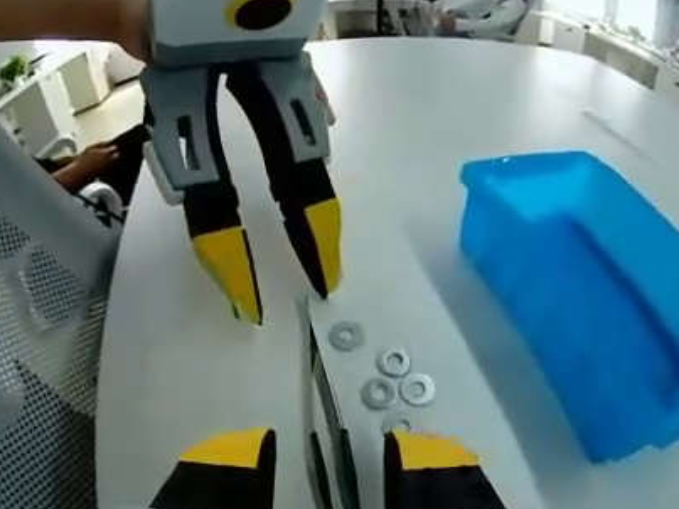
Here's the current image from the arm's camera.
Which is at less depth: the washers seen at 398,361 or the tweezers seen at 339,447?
the tweezers
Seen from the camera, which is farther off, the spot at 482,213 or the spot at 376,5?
the spot at 376,5
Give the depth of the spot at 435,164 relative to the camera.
11.1 in
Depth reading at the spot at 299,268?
8.0 in
